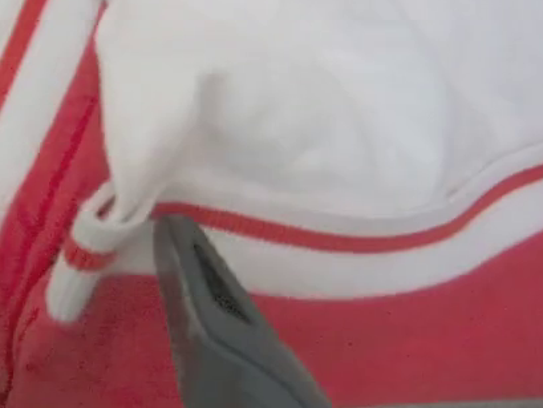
Is the surface at (53, 67) more in the foreground than the surface at (390, 295)? (Y/N) Y
Which has more distance from the camera: the surface at (526, 17) or the surface at (36, 339)? The surface at (526, 17).
Tell me the distance from the camera to the surface at (43, 85). No need to be exact. I'd say 104 millimetres.
I want to know how far the surface at (43, 85) is from the surface at (39, 246). No need to be exact. The distance is about 27 millimetres.
dist the surface at (40, 342) to the surface at (390, 295)? No need to be exact. My estimate is 75 millimetres.
Distance from the surface at (36, 339) to the surface at (526, 17)? No need to be exact. ~130 millimetres
